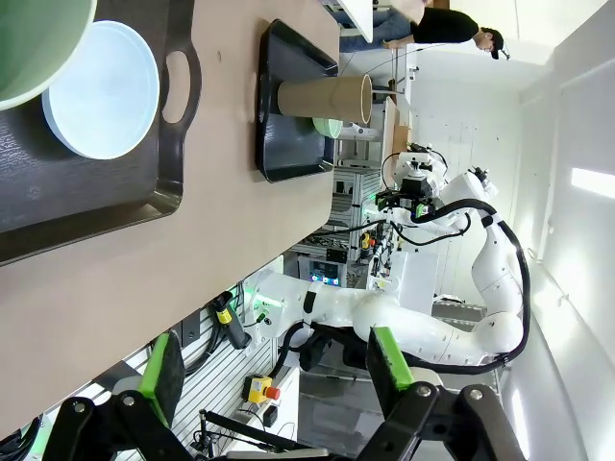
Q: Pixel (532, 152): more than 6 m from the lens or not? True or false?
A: False.
